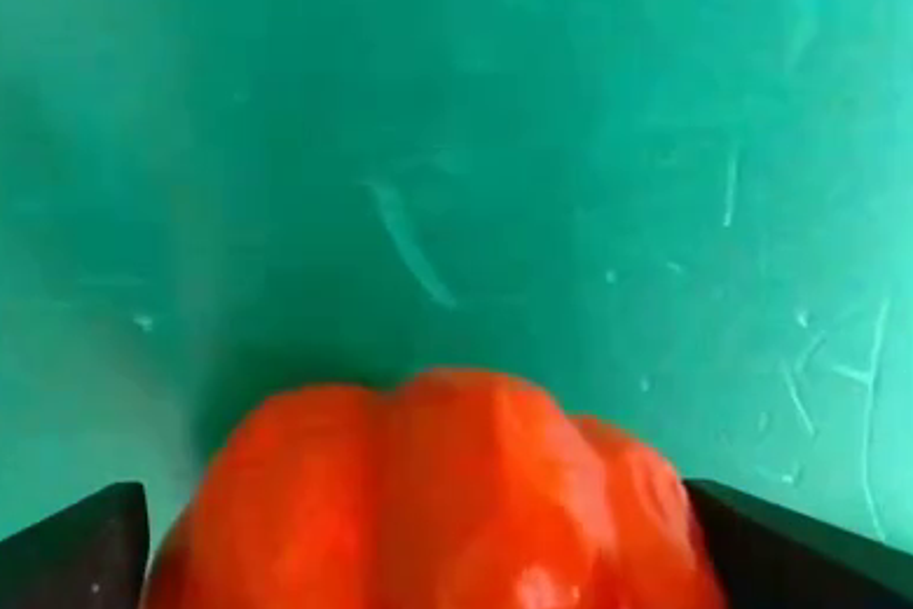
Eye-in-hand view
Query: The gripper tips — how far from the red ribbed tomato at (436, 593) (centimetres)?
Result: 3.1
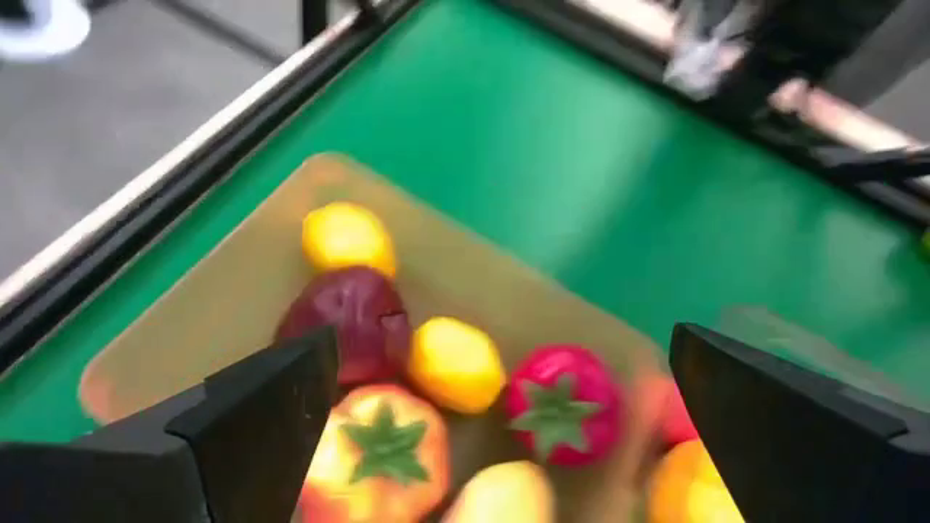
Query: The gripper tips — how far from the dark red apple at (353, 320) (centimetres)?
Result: 15.8
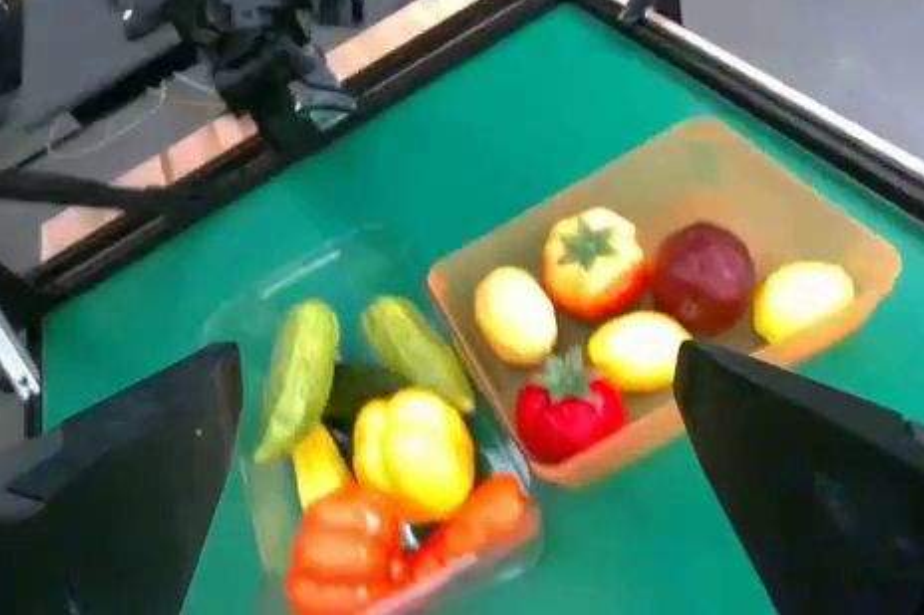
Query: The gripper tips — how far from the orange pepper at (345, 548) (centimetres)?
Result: 28.2
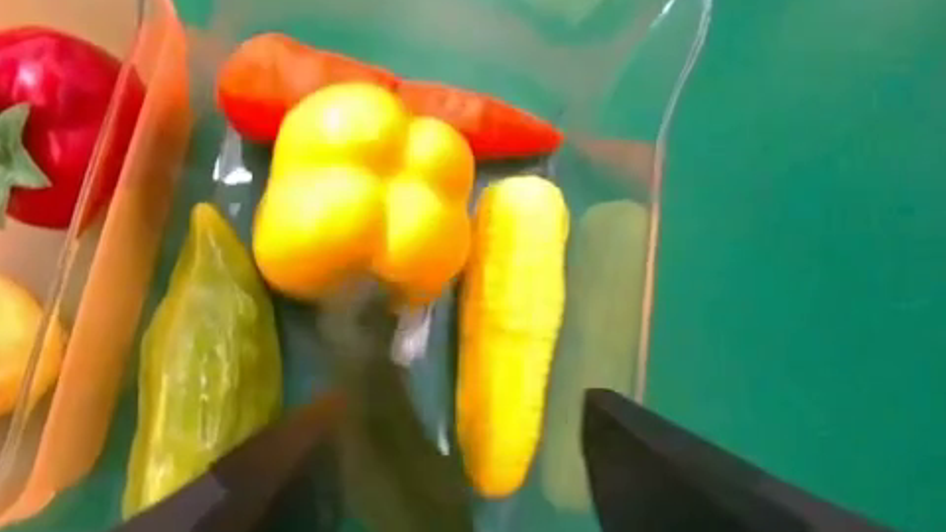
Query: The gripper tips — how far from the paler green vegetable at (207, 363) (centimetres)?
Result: 12.0
